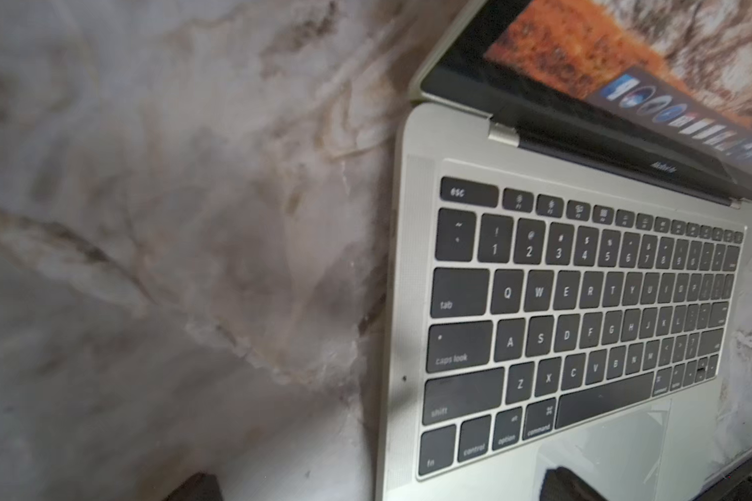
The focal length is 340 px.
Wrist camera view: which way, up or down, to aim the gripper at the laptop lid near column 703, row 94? Up.
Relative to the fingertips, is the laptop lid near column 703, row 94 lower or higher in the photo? Higher.
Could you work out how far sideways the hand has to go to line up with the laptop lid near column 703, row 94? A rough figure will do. Right 11cm.
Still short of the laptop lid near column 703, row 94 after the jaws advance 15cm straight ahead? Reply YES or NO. NO.
